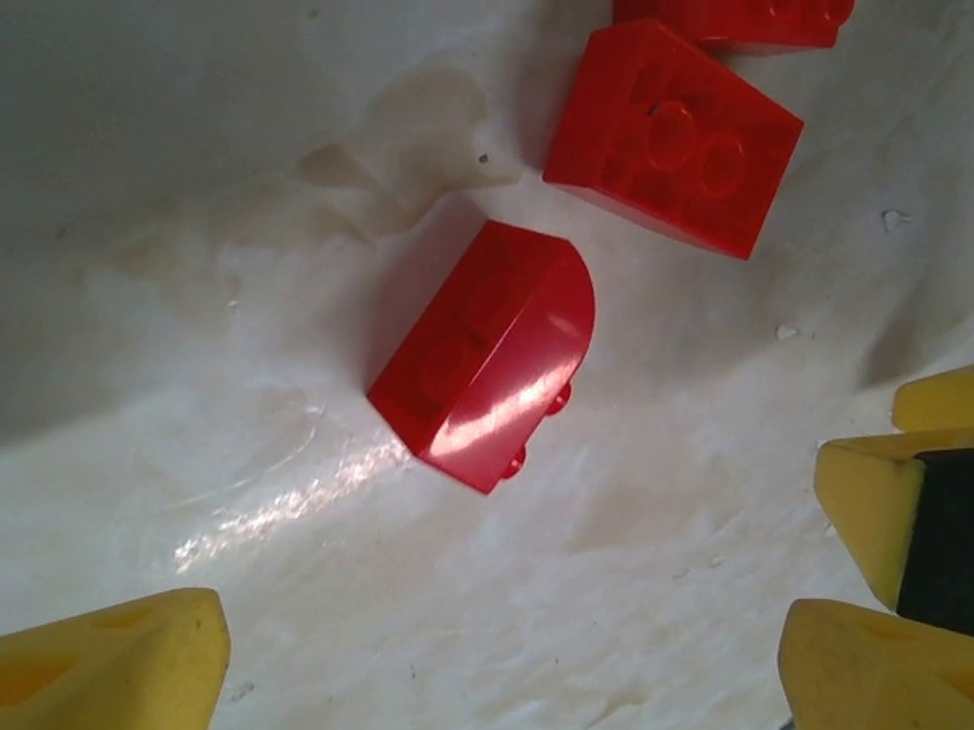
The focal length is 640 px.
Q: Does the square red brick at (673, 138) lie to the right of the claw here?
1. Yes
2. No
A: 1
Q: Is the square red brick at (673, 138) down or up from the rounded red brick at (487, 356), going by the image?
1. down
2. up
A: 2
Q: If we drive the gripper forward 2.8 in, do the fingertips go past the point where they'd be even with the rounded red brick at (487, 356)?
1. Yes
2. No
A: 1
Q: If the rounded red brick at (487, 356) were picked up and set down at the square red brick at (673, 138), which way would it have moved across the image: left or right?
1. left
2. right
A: 2
